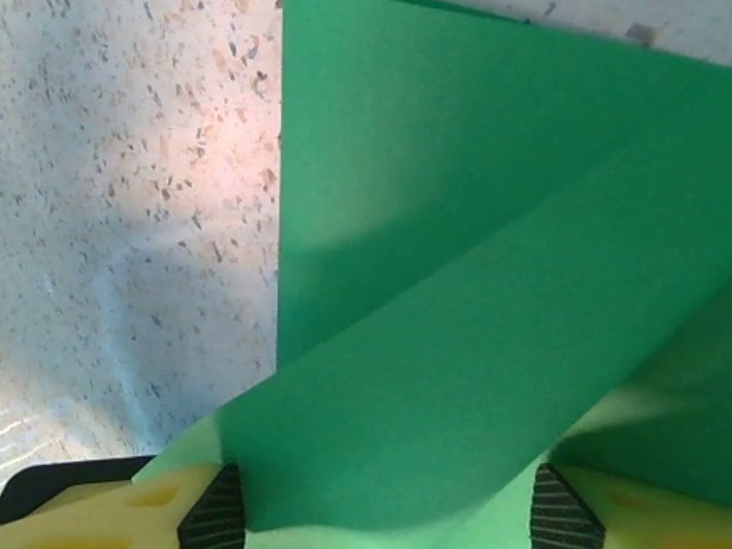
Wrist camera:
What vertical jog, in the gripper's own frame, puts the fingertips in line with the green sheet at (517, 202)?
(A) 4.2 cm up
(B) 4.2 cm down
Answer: A
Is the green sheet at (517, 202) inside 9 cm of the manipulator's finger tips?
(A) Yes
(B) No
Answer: A
